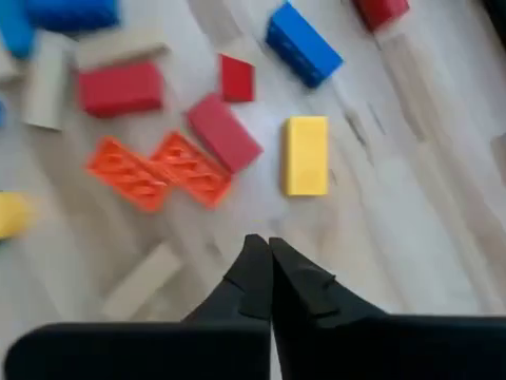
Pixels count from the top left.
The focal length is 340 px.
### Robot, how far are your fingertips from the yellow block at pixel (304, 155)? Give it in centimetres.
17

